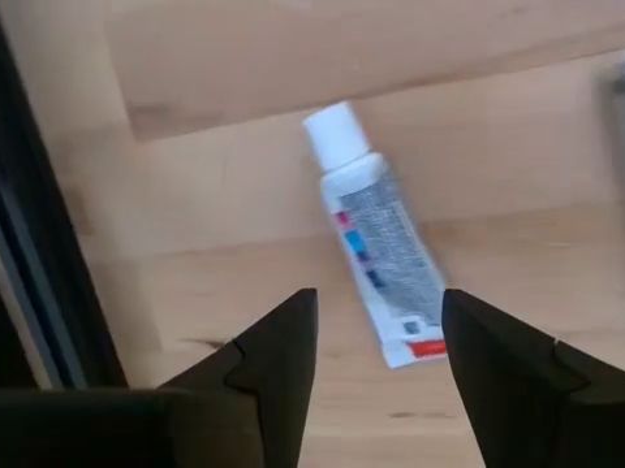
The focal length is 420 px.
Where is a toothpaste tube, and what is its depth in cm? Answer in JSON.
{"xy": [373, 237], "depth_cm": 14.6}
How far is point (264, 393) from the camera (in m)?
0.063
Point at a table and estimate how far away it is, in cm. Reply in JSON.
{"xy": [524, 52], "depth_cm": 13.2}
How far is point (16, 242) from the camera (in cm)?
17.9
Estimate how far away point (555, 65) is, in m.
0.131
